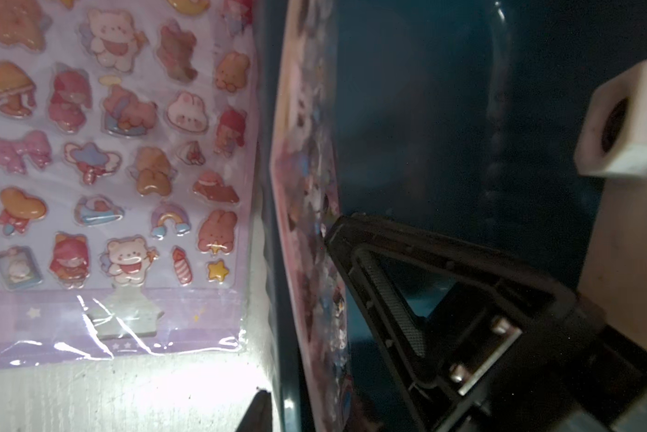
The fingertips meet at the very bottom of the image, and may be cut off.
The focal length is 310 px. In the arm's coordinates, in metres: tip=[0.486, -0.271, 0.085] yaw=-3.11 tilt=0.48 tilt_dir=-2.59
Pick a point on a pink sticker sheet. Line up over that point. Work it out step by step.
Pink sticker sheet: at (108, 75)
Going straight down, the gripper lands at: (300, 397)
Gap right in the image ~ -0.048 m
Gap up in the image ~ 0.098 m
Image right, in the arm's axes = (cos(yaw), sin(yaw)) = (cos(-3.11), sin(-3.11)) = (-1.000, -0.032)
Image up, in the arm's axes = (-sin(yaw), cos(yaw)) = (0.032, -1.000)
Move = gap right * image right + gap up * image up = -0.048 * (-1.000, -0.032) + 0.098 * (0.032, -1.000) = (0.051, -0.096) m
New position = tip + move = (0.486, -0.271) + (0.051, -0.096) = (0.537, -0.367) m
Distance to move = sqrt(0.051**2 + (-0.096)**2) = 0.109 m
Lined up to begin with (within 0.02 m)? 0.109 >= 0.02, so no
